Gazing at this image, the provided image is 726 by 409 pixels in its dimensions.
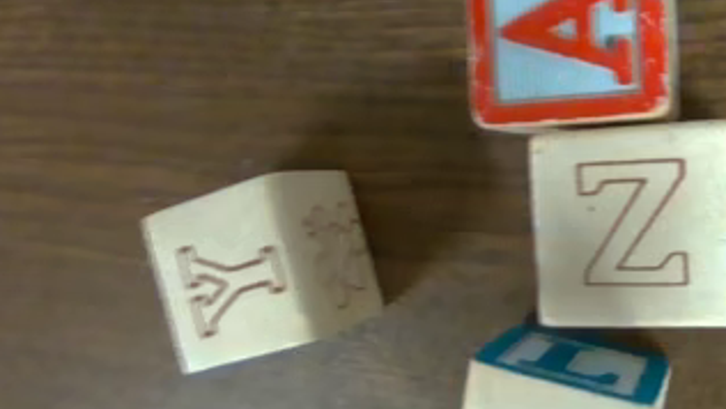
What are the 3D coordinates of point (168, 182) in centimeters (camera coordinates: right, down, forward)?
(-4.4, -0.5, 18.3)

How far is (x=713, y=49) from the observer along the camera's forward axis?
0.128m

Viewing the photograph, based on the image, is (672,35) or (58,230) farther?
(58,230)

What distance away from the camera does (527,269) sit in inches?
5.72

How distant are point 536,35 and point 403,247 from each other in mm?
60

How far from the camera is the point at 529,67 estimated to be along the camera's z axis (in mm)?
112

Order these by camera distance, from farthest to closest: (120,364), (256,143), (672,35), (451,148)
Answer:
(120,364), (256,143), (451,148), (672,35)

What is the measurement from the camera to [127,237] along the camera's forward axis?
7.46 inches

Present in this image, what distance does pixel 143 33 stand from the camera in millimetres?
184

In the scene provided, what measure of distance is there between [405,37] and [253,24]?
0.037 m

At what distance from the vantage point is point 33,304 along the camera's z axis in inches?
8.03

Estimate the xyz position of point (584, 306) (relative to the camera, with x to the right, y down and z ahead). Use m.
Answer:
(0.034, 0.016, 0.111)

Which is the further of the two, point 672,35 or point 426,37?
point 426,37

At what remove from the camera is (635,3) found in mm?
104

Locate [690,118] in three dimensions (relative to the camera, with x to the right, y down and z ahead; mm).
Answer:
(60, -16, 130)

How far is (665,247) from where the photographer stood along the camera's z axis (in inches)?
4.11

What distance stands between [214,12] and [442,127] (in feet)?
0.200

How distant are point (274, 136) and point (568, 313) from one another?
8.3 cm

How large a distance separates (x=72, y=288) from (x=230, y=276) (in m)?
0.076

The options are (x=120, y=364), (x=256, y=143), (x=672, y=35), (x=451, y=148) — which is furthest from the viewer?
(x=120, y=364)

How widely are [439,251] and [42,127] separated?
0.359ft

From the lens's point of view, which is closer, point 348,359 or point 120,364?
point 348,359

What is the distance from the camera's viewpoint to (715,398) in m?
0.130
